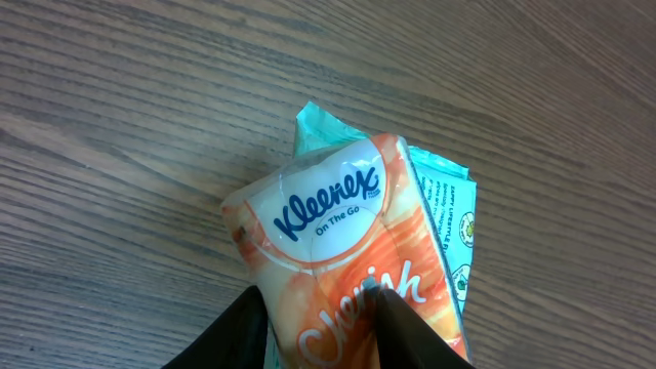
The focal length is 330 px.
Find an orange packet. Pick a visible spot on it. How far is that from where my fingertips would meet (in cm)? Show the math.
Where the fingertips would meet: at (324, 305), depth ≈ 9.5 cm
Orange packet: at (329, 221), depth ≈ 8.4 cm
Ahead = object depth - fingertip depth = 8.4 - 9.5 = -1.1 cm
Right of the fingertips ≈ 0.1 cm
Down from the fingertips ≈ -2.5 cm
Straight-line distance = √(ahead² + right² + down²) = √((-1.1)² + 0.1² + (-2.5)²) = 2.7 cm
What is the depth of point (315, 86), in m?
0.221
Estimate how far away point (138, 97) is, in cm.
18.9
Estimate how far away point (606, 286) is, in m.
0.300
